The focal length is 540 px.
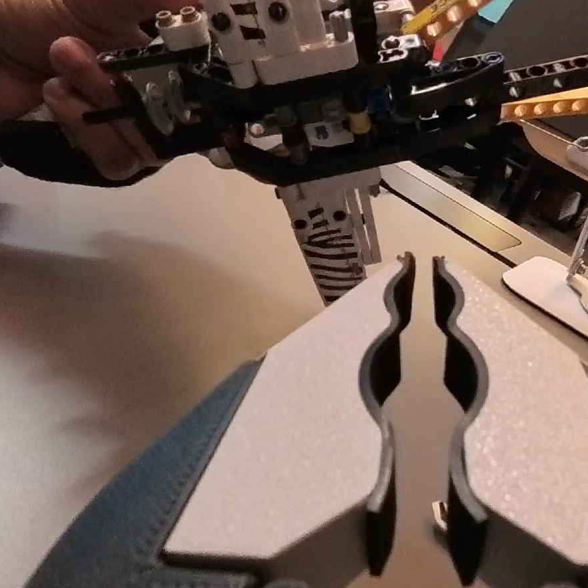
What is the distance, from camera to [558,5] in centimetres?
42.8

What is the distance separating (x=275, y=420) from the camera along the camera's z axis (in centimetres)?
8.5

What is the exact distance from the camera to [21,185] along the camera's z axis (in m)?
0.357

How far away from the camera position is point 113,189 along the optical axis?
0.388 metres

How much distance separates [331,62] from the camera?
0.168 metres

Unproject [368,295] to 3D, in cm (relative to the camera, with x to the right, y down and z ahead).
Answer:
(1.7, 0.0, 11.3)

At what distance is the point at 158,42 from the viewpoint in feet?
0.693

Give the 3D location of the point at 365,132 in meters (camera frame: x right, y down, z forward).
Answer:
(0.027, -0.056, 0.186)

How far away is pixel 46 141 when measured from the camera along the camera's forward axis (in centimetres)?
26.5

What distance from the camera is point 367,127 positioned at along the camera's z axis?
0.185m

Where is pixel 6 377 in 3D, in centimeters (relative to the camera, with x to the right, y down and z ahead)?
(-9.9, 3.1, 22.8)

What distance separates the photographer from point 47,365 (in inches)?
9.37
